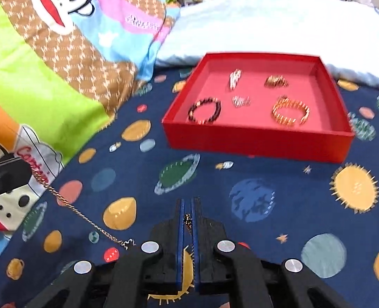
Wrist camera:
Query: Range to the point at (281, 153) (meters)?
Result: 0.25 m
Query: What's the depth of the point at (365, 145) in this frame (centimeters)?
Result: 23 cm
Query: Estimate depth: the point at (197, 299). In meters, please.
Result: 0.17 m
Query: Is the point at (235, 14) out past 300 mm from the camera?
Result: Yes
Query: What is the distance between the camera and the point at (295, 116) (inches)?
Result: 12 in
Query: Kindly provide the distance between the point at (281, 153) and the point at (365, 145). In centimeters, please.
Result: 14 cm
